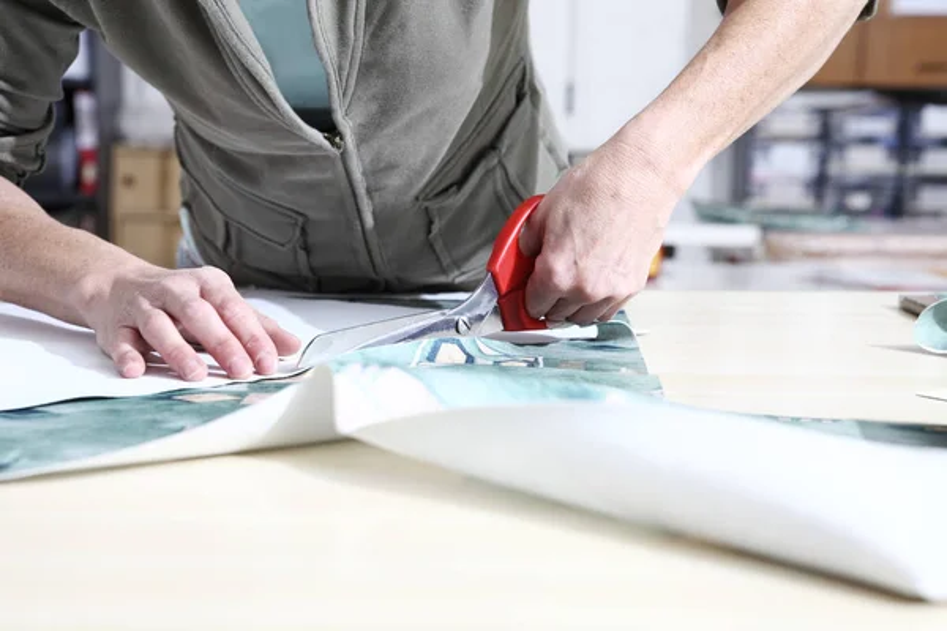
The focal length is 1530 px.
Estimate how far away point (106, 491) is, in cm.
94.0
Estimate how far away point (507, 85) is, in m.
1.657
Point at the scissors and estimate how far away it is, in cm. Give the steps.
Location: (458, 319)
Edges: (297, 366), (534, 265)
Span in pixels = √((534 - 297)² + (366 - 265)²) = 258 px
Real span ≈ 21.0 cm
Distance from the camera = focal length × real span / span in pixels = 1530 × 21.0 / 258 = 124.5 cm
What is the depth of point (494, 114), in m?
1.646
